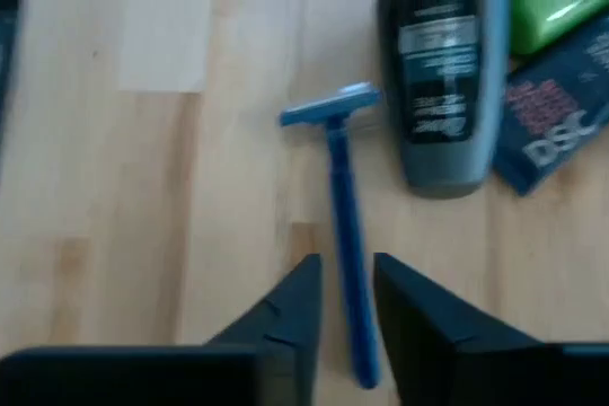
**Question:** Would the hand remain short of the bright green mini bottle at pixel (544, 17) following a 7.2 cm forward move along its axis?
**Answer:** No

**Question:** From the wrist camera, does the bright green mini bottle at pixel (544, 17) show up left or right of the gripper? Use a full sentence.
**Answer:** To bring the tool in line with the bright green mini bottle at pixel (544, 17), nudge it right.

